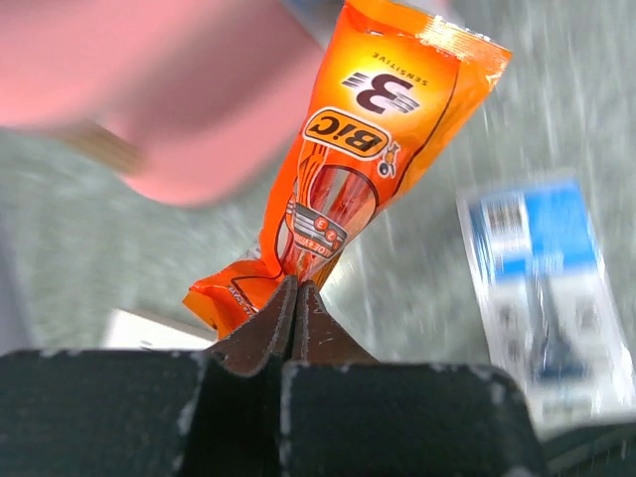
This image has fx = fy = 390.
**Question:** How far are the point at 160,189 and the point at 39,74 from each other in mm? Digits only.
**Answer:** 169

**Question:** Would you say the point at 290,87 lies more than 160 millimeters from where the camera is?
**Answer:** yes

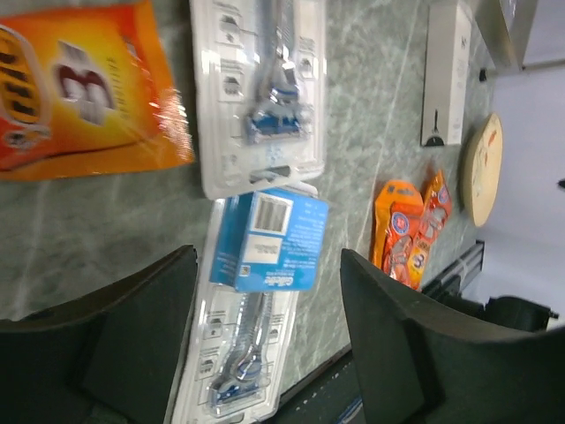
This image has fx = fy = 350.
**Question:** How far are the point at 391,147 and the point at 534,112 from each other in mm? Digits only.
**Answer:** 494

**Question:** Would you say the point at 278,299 lies more than 200 millimeters from where the camera is?
**Answer:** yes

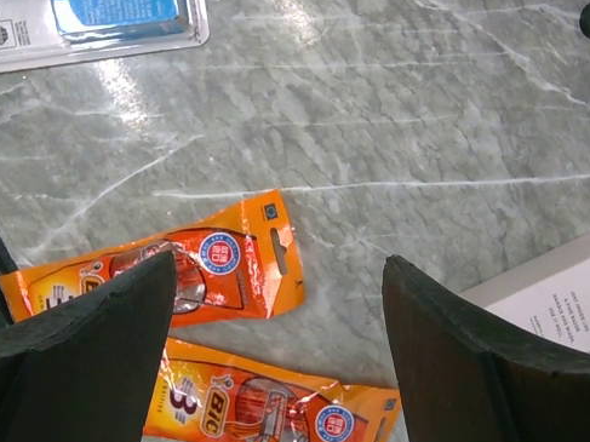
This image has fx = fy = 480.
**Question:** How far are the point at 130,326 and the point at 304,308 from each other in mm? Digits only.
**Answer:** 217

**Question:** Would you say the point at 372,434 lies more than 700 millimeters from where the camera is?
**Answer:** no

